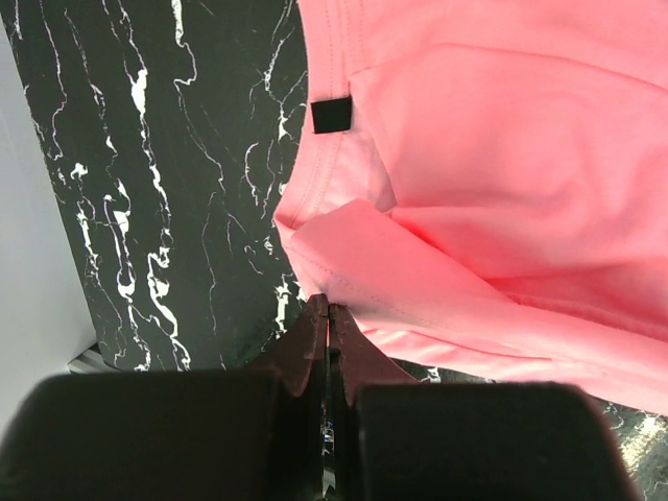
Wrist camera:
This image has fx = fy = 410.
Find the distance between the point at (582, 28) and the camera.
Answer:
14.9 cm
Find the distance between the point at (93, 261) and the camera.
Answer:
35.7 cm
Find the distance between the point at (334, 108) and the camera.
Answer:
20.0 cm
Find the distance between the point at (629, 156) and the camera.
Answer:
16.1 cm
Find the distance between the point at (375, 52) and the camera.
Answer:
18.1 cm
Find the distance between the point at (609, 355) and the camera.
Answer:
18.5 cm
